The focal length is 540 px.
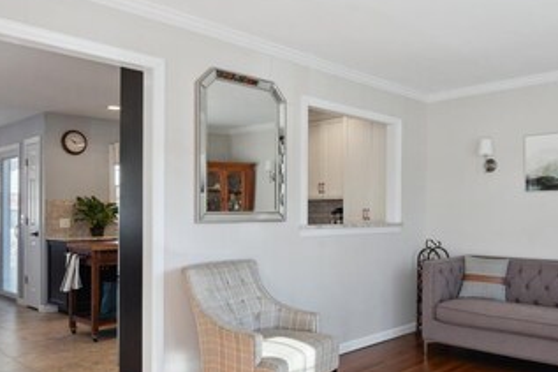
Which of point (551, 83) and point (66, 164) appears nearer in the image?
point (551, 83)

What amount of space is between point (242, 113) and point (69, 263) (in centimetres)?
266

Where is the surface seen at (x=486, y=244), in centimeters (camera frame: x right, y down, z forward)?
(203, 56, 502)

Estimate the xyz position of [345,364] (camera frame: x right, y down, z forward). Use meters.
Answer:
(0.55, 1.44, 4.27)

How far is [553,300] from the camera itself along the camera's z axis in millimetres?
4216

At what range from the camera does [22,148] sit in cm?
770

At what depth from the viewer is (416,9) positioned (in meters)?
3.34

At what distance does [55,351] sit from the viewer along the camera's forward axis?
4868 mm

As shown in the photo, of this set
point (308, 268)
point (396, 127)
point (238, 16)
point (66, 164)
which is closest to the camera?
point (238, 16)

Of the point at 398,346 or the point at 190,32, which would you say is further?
the point at 398,346

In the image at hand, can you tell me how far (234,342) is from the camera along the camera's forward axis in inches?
120

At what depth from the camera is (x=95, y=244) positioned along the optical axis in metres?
5.55

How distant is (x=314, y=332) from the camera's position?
11.4 feet

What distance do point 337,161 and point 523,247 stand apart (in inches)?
88.3

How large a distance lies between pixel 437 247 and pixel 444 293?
0.96 m

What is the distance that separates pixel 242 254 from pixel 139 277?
0.71 meters

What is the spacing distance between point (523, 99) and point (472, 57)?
94 centimetres

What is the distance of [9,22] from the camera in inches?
115

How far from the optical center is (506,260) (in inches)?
181

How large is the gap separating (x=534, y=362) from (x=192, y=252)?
112 inches

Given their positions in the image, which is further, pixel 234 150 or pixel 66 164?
pixel 66 164

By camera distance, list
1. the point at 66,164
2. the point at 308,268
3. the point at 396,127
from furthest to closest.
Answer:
the point at 66,164 > the point at 396,127 > the point at 308,268

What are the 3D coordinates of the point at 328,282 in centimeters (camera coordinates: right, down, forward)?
(43, 83, 454)
